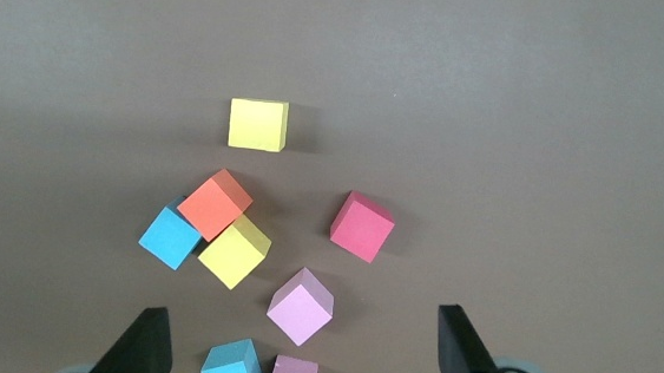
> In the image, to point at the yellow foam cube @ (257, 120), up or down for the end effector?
up
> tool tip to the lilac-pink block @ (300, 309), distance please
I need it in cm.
43.3 cm
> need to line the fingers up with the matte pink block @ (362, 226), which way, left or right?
right
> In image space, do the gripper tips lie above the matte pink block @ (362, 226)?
no
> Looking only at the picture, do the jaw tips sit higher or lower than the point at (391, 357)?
higher
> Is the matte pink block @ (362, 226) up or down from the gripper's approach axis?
down
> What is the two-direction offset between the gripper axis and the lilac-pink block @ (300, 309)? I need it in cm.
left: 3.0 cm, down: 19.1 cm
